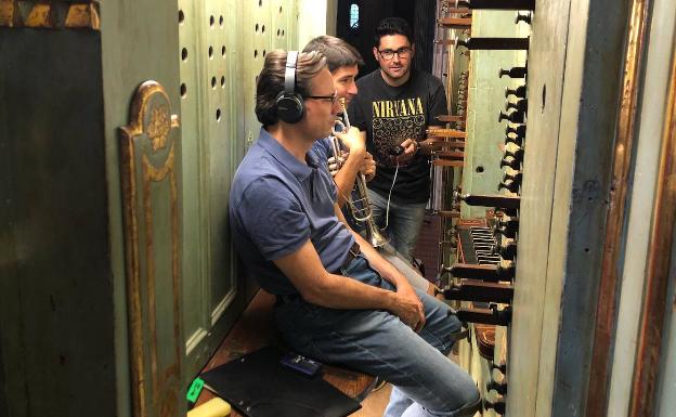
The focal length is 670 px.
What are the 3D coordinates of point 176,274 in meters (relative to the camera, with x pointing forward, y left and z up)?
(1.16, 0.28, -0.11)

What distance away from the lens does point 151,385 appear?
110 cm

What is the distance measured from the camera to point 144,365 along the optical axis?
3.50 ft

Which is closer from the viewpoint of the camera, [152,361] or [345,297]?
[152,361]

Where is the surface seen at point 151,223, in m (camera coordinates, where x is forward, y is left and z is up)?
(1.04, 0.29, -0.02)

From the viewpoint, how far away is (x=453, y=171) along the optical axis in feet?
13.7

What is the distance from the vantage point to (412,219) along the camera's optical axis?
393 centimetres

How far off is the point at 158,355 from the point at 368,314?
1.22 m

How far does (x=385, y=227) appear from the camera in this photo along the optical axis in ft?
12.9

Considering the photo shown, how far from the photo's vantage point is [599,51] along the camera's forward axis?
613 millimetres

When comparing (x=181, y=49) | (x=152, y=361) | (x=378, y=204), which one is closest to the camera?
(x=152, y=361)

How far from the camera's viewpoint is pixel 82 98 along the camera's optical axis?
0.90 metres

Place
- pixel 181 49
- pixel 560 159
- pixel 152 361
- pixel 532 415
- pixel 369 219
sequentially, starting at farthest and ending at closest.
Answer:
pixel 369 219
pixel 181 49
pixel 152 361
pixel 532 415
pixel 560 159

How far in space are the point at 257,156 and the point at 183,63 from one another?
1.29ft

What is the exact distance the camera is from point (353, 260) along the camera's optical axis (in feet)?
8.23

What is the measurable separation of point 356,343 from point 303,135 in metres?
0.74

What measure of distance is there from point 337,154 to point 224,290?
844mm

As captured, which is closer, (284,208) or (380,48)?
(284,208)

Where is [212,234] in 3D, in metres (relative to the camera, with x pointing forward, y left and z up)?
(2.44, 0.45, -0.09)

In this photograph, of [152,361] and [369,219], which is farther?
[369,219]

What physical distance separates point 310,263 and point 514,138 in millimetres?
772

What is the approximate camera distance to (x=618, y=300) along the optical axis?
2.09 feet

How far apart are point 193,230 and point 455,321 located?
109cm
